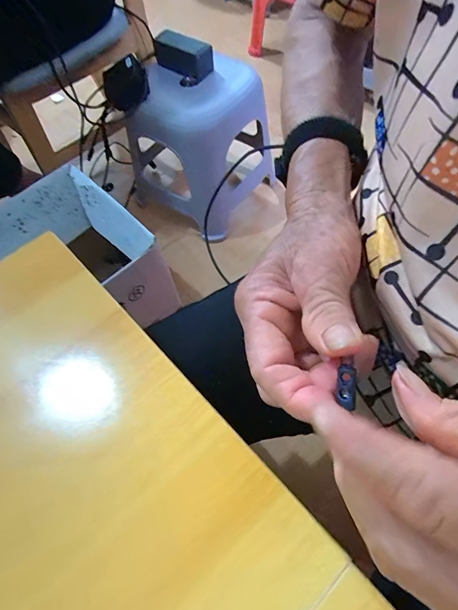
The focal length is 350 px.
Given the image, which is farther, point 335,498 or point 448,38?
point 335,498

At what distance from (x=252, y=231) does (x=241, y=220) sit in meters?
0.042

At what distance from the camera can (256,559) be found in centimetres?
16.9

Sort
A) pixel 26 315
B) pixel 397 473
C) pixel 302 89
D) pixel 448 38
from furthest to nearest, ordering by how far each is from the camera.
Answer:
1. pixel 26 315
2. pixel 302 89
3. pixel 448 38
4. pixel 397 473

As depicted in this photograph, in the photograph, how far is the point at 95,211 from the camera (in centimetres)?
69.7

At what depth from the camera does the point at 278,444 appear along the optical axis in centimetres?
19.1

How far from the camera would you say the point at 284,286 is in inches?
7.21

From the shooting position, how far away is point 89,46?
697 mm

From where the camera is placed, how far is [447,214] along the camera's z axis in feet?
0.500

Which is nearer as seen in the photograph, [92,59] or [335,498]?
[335,498]

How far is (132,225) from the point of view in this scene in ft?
1.972

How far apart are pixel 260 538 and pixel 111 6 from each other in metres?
0.996

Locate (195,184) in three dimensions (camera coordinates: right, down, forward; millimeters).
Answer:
(-77, -279, 802)

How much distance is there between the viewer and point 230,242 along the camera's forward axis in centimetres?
92.1

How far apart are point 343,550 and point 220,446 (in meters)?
0.076

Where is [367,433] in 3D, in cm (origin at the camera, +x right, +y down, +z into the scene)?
(4.5, 4.2, 11.2)

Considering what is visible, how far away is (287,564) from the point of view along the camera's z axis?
0.168 meters

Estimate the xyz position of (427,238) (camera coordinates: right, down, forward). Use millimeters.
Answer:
(92, -31, 162)

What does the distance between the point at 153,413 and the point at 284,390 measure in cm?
8.9

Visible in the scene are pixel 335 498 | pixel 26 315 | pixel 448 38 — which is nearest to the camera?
pixel 448 38

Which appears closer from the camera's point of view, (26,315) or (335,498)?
(335,498)

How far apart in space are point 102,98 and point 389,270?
78.7 centimetres

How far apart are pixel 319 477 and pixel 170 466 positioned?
0.081 meters
